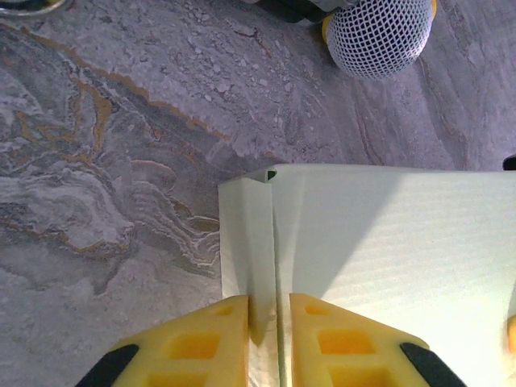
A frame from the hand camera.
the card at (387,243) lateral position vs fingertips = right 44 millimetres
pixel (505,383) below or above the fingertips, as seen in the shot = below
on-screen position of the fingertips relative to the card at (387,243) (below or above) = below
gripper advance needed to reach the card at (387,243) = 27 millimetres
